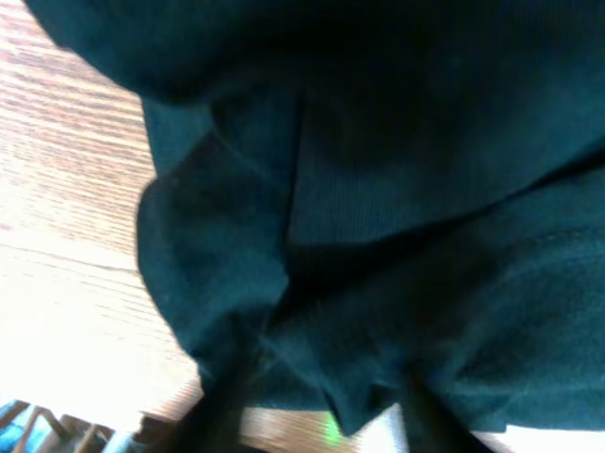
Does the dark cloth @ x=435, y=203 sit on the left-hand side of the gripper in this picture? no
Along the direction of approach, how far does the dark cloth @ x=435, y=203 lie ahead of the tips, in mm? 26 mm
